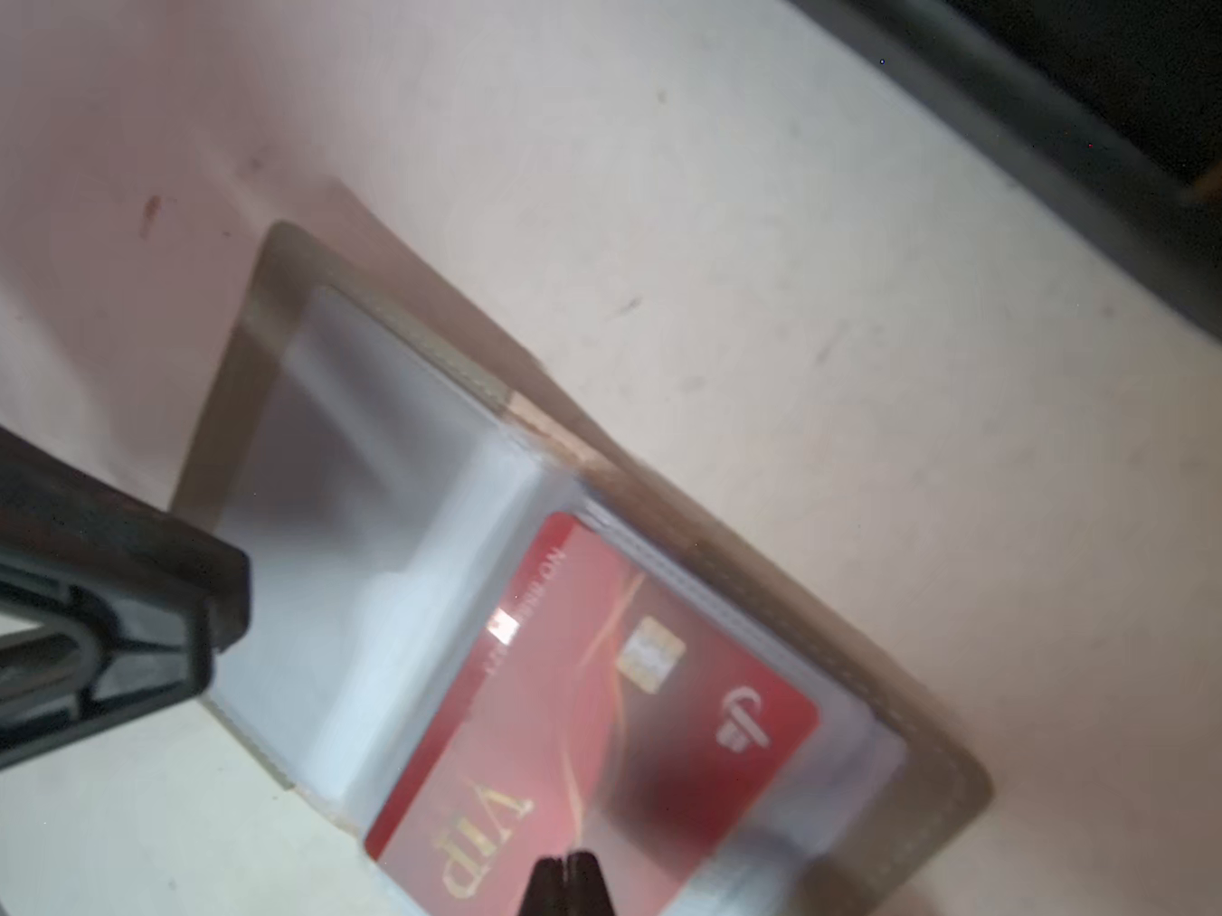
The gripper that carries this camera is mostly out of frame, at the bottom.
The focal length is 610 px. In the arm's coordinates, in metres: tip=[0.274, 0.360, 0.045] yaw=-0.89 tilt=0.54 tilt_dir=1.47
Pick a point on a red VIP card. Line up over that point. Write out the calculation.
Red VIP card: pixel (607, 716)
Where the gripper would land: (600, 826)
Error right in the picture ≈ 0.002 m
Error up in the picture ≈ 0.020 m
Picture right, in the arm's axes = (cos(yaw), sin(yaw)) = (cos(-0.89), sin(-0.89)) = (0.629, -0.777)
Picture up, in the arm's axes = (-sin(yaw), cos(yaw)) = (0.777, 0.629)
Move = error right × picture right + error up × picture up = 0.002 × (0.629, -0.777) + 0.020 × (0.777, 0.629) = (0.017, 0.011) m
Goal = tip + move = (0.274, 0.360) + (0.017, 0.011) = (0.291, 0.371) m
Distance to move = √(0.017² + 0.011²) = 0.02025 m
Already lined up (within 0.02 m)? 0.02025 ≥ 0.02, so no
